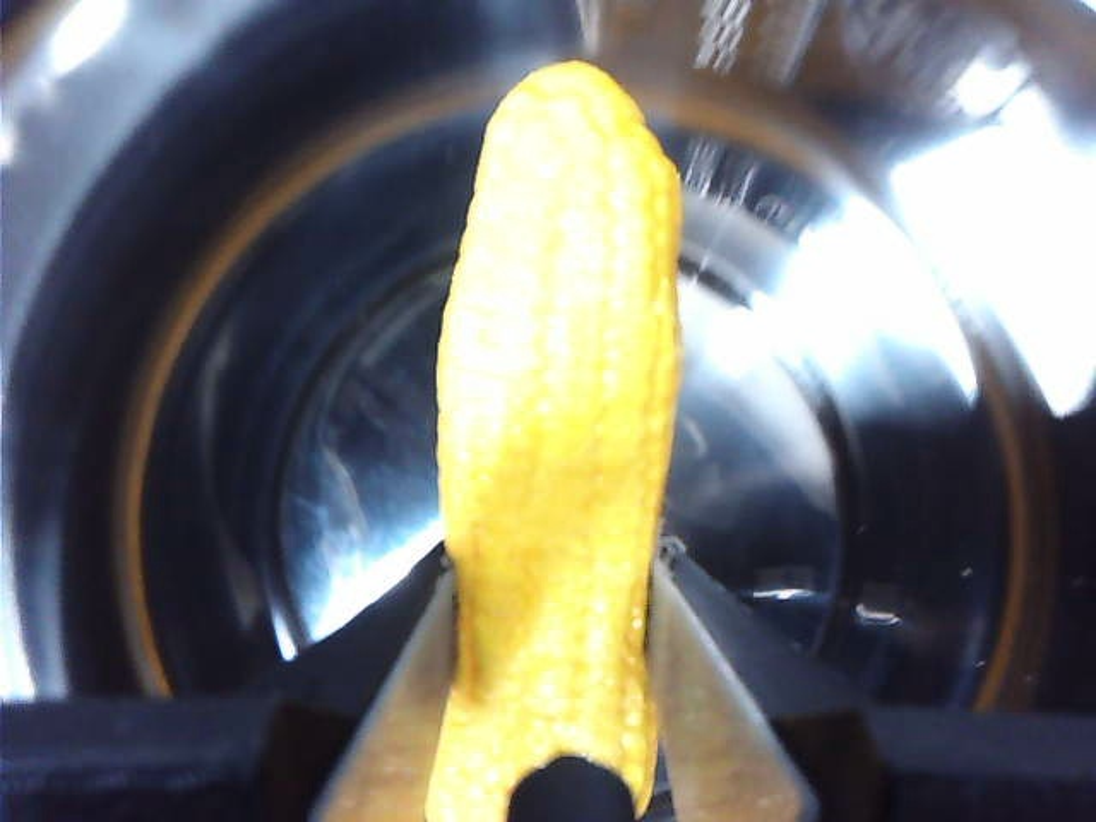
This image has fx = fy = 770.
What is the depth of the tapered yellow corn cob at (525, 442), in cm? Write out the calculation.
Actual span ≈ 3.4 cm
Edges: (436, 440), (669, 446)
Span in the image = sqrt((669 - 436)^2 + (446 - 440)^2) = 233 px
Depth = focal length * actual span / span in the image = 770 * 3.4 / 233 = 11.2 cm
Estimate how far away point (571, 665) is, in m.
0.114
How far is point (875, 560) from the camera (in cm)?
18.0
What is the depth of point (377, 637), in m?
0.094
